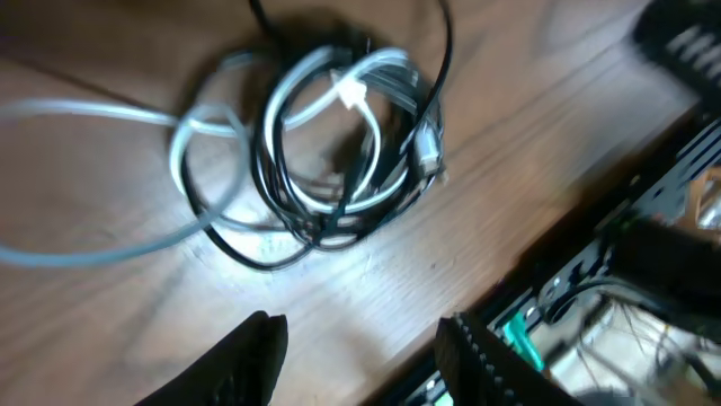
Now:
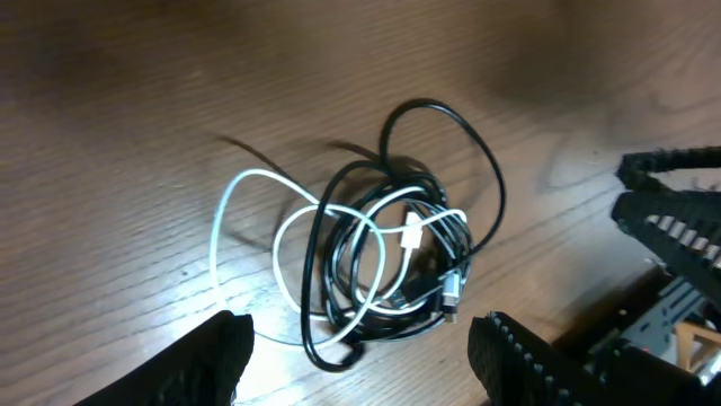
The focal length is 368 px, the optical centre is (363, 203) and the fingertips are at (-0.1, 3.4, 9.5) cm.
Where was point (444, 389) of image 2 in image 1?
[440, 290]
